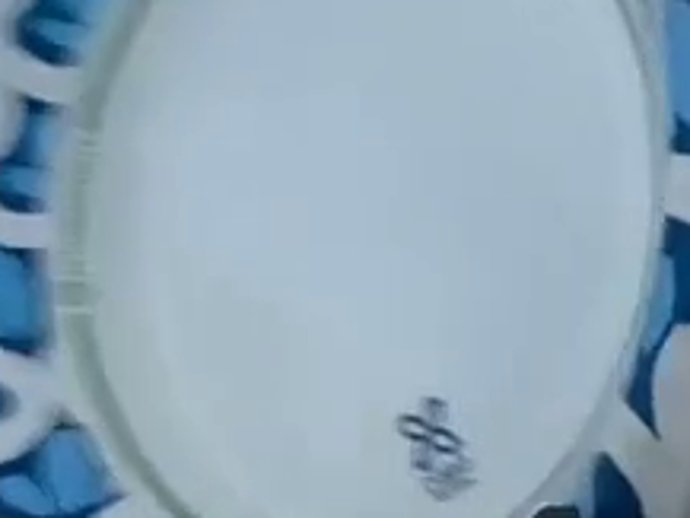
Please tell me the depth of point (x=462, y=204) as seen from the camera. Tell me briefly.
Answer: About 16.3 cm from the camera.
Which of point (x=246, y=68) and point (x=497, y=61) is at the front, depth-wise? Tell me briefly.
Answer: Closer: point (x=497, y=61)
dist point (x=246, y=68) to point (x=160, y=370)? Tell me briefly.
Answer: The distance is about 5.8 cm.
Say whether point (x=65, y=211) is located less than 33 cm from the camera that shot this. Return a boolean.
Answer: true
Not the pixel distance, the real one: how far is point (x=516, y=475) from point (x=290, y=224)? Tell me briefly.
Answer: The distance is about 6.4 cm.
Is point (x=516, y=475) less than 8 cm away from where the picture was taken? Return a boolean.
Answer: false
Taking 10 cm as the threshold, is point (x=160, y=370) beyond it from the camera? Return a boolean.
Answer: true
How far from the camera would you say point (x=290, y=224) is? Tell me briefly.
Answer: I'd say 18.8 cm.
